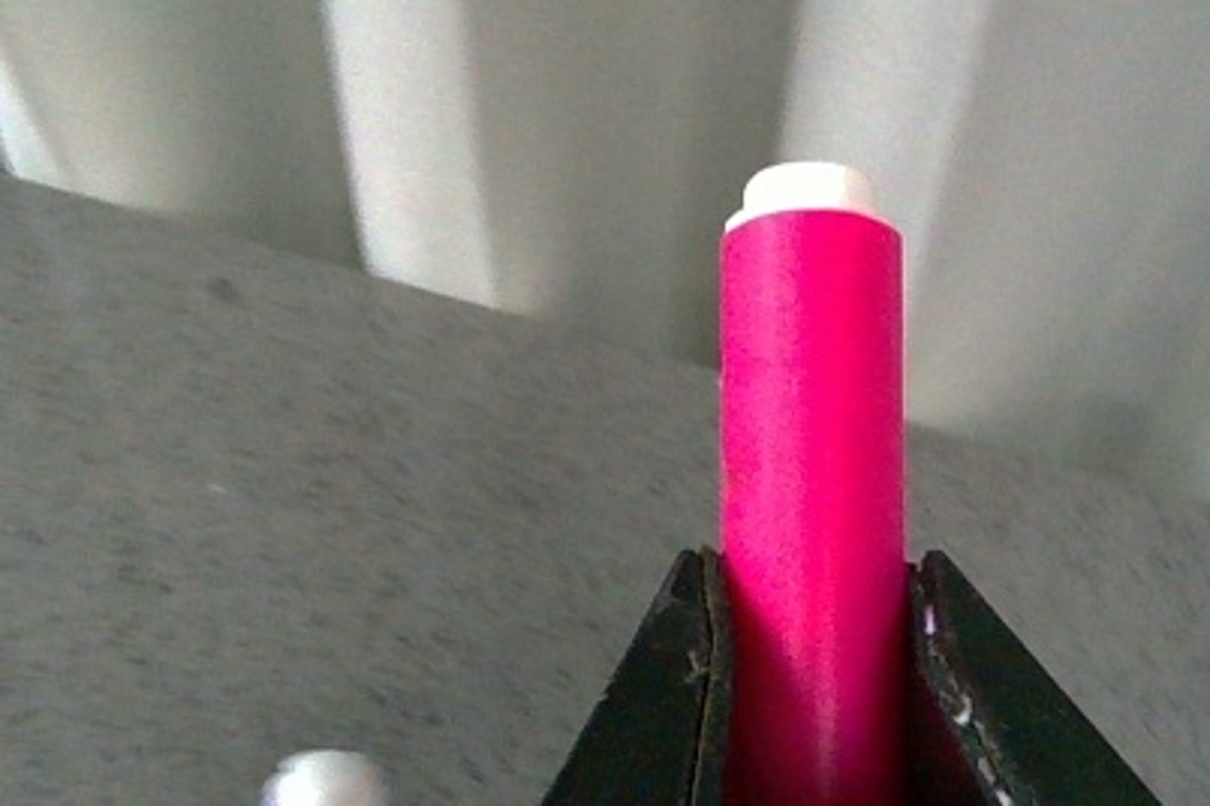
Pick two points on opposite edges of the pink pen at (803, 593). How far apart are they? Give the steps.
Real size: about 1.3 cm
Endpoints: (729, 593), (901, 593)
Size in pixels = 901 - 729 = 172 px
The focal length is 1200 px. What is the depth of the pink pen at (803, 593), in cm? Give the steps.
Depth = focal length * real size / size in pixels = 1200 * 1.3 / 172 = 9.1 cm
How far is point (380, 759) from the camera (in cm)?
28.6
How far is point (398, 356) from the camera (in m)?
0.389
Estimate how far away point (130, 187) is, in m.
0.439
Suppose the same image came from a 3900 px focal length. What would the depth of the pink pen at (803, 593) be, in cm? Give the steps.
Depth = focal length * real size / size in pixels = 3900 * 1.3 / 172 = 29.5 cm
